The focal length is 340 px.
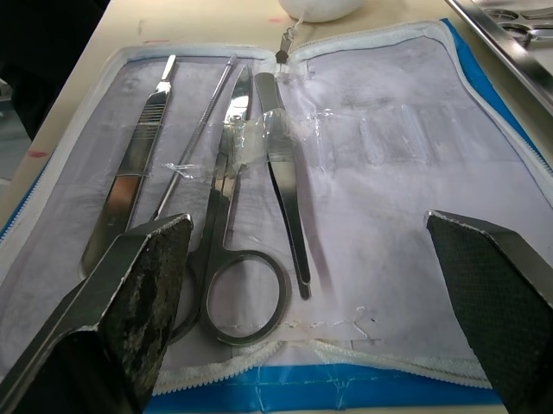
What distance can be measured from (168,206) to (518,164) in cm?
12.2

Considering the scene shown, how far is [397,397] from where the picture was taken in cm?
7.7

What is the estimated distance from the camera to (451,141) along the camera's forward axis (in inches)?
4.96

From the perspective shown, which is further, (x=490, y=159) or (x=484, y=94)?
(x=484, y=94)

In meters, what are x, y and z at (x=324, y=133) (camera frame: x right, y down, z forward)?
(0.019, -0.028, 0.132)

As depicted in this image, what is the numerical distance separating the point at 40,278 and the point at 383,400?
10.0 centimetres

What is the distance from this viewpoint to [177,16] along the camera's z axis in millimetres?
233

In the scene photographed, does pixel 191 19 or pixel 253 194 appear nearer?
pixel 253 194

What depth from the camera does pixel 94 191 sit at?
12.2 centimetres

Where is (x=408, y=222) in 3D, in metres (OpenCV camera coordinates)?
(0.042, 0.006, 0.107)

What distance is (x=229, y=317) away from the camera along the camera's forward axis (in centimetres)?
9.2

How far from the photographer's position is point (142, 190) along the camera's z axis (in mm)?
122

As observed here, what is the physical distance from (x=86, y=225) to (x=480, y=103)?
0.515 feet

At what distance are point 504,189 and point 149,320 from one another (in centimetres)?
11.3

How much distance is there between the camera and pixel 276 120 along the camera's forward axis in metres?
0.135

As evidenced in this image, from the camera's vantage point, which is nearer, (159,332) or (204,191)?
(159,332)

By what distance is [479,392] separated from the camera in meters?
0.076
